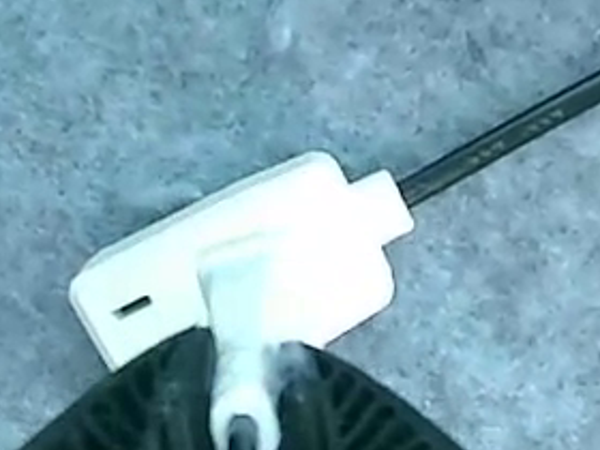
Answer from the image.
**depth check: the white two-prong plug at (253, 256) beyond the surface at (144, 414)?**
Yes.

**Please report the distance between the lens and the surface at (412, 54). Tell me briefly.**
The surface at (412, 54) appears at a camera distance of 16.4 centimeters.

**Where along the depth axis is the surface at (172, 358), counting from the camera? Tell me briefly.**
The surface at (172, 358) has a depth from the camera of 12.3 centimeters.

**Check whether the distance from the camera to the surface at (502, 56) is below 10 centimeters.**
No.

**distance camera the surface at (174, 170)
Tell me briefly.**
Along the camera's viewing axis, the surface at (174, 170) is 17.1 centimeters out.

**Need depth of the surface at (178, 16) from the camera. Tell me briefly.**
The range from the camera to the surface at (178, 16) is 16.4 centimeters.

